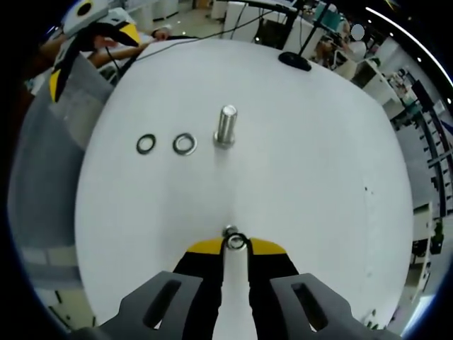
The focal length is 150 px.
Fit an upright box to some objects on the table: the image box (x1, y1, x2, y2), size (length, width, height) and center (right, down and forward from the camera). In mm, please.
1. silver metal bolt: [214, 105, 237, 149], [27, 22, 65], [0, -52, 186] mm

